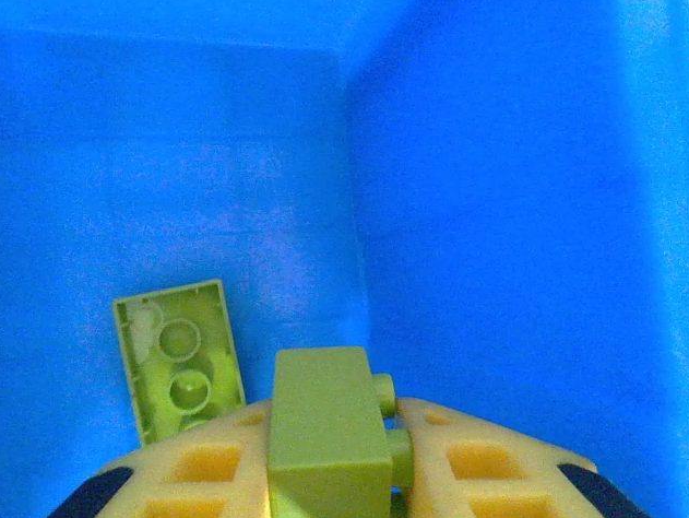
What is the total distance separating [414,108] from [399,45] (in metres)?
0.02

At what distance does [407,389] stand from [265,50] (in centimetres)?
12.5

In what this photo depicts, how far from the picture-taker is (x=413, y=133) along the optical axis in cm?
12.3

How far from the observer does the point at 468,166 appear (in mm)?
103

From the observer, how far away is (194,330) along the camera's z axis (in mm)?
130

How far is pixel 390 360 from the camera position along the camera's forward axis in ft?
0.48

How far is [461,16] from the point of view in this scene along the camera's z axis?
100 millimetres

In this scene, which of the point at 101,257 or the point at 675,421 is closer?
the point at 675,421

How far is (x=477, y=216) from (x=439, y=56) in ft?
0.14

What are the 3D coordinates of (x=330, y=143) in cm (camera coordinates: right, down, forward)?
(-0.5, -4.2, 15.6)

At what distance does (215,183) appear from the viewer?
0.465 ft

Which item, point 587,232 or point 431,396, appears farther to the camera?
point 431,396

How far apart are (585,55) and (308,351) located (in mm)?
76

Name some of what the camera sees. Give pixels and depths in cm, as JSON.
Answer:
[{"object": "lime green lego", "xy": [330, 426], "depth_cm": 7.1}]

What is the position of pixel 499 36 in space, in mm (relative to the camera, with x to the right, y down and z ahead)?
(33, -47, 90)

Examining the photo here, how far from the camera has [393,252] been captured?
5.46 inches

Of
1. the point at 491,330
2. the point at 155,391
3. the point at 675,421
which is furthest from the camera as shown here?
the point at 155,391

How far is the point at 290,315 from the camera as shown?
148mm
